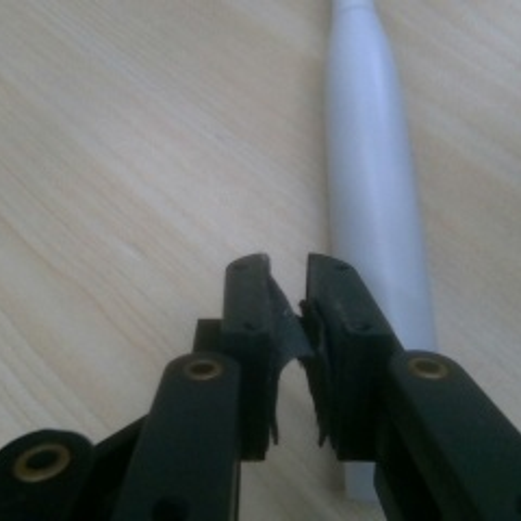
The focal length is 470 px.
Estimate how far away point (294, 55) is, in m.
0.176
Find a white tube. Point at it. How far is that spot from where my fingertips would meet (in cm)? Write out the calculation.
Where the fingertips would meet: at (279, 296), depth ≈ 11.2 cm
White tube: at (378, 244), depth ≈ 12.9 cm
Forward = object depth - fingertip depth = 12.9 - 11.2 = 1.7 cm
Right of the fingertips ≈ 2.9 cm
Down from the fingertips ≈ -1.3 cm
Distance = √(forward² + right² + down²) = √(1.7² + 2.9² + (-1.3)²) = 3.6 cm
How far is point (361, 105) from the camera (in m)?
0.146
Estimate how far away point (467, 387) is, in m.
0.066
